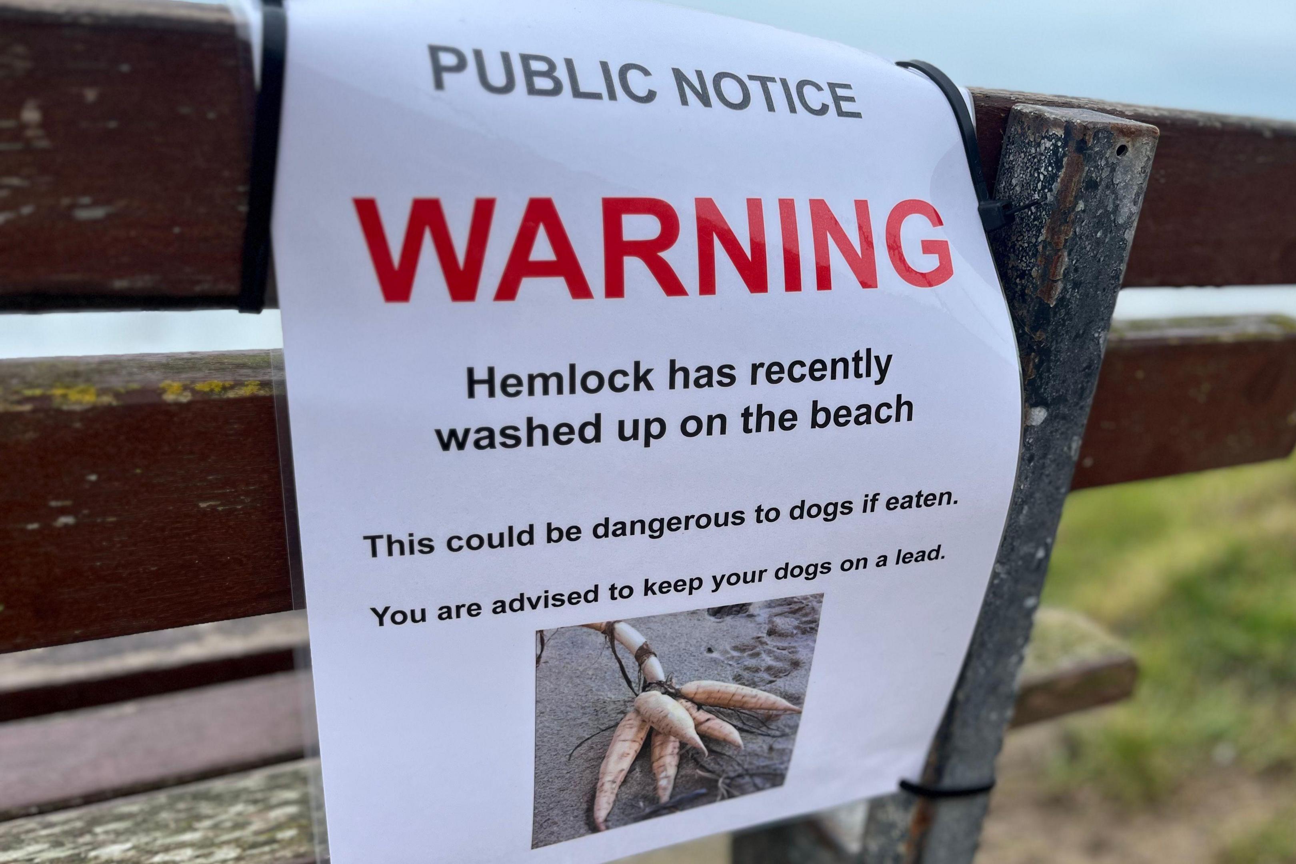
Q: Give the true size of the photo on sign along its longest axis. In cm, please.
A: Around 9.3 centimeters, longest side.
Q: Camera-to-black cable tie at (963, 116) range, in cm?
A: Estimated at 37.0 centimeters.
Q: dist the photo on sign at (665, 711) to the black cable tie at (963, 116), in cm?
A: I'd say 19.4 centimeters.
Q: How far is the photo on sign from me, looking through this camera, in cm?
A: Approximately 38.2 centimeters.
